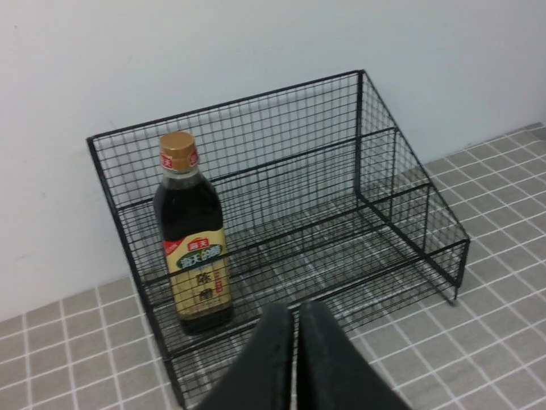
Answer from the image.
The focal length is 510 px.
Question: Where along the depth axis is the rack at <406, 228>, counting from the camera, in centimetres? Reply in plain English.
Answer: The range from the camera to the rack at <406, 228> is 73.7 cm.

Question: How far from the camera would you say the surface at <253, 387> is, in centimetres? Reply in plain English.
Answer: Along the camera's viewing axis, the surface at <253, 387> is 7.9 cm out.

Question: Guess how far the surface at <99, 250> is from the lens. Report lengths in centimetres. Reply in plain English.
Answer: The surface at <99, 250> appears at a camera distance of 68.6 cm.

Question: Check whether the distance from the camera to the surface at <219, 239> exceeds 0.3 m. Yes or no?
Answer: yes

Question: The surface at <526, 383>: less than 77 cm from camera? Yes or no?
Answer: yes

